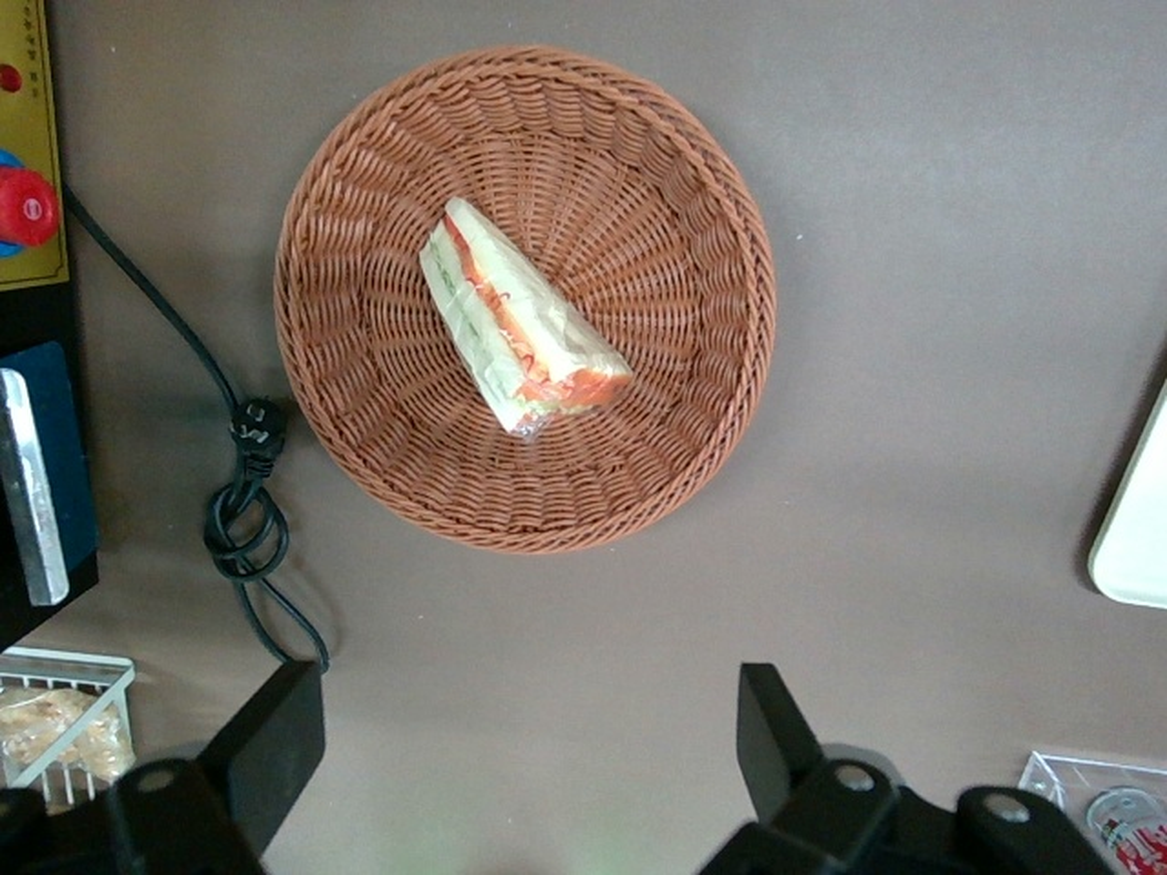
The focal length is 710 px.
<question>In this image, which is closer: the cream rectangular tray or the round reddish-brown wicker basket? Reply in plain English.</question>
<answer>Going with the round reddish-brown wicker basket.</answer>
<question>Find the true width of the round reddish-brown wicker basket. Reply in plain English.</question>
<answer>11 inches wide.</answer>
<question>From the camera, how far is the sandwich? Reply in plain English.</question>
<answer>The depth is 14 inches.</answer>
